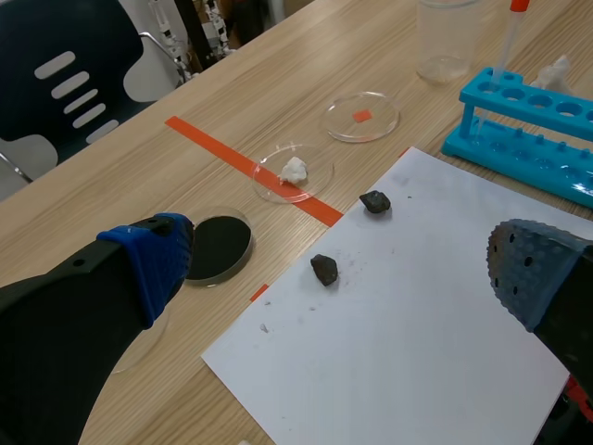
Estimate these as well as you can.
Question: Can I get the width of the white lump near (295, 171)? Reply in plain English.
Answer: About 2.6 centimetres.

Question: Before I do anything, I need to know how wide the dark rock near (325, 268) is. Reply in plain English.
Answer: Something like 1.9 centimetres.

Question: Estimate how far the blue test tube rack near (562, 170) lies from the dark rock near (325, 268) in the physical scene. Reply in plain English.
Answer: That's roughly 23.5 centimetres.

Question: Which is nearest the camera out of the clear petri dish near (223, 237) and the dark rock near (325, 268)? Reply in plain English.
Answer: The dark rock is closest.

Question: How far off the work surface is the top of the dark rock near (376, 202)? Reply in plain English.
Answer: It reaches 1.9 centimetres.

